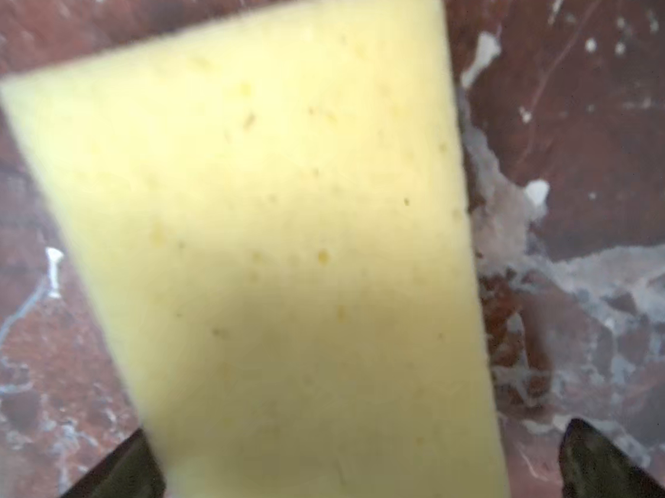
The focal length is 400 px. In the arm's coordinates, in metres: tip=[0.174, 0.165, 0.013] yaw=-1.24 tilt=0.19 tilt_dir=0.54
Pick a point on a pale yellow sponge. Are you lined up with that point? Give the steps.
Pale yellow sponge: pixel (275, 231)
Going straight down, the gripper lands at: (355, 436)
Gap right in the picture ~ -0.012 m
Gap up in the picture ~ 0.053 m
Picture right, in the arm's axes = (cos(yaw), sin(yaw)) = (cos(-1.24), sin(-1.24)) = (0.325, -0.946)
Picture up, in the arm's axes = (-sin(yaw), cos(yaw)) = (0.946, 0.325)
Move = gap right * picture right + gap up * picture up = -0.012 * (0.325, -0.946) + 0.053 * (0.946, 0.325) = (0.046, 0.029) m
Target = tip + move = (0.174, 0.165) + (0.046, 0.029) = (0.220, 0.194) m
Distance to move = sqrt(0.046**2 + 0.029**2) = 0.054 m
Lined up (within 0.02 m)? 0.054 >= 0.02, so no
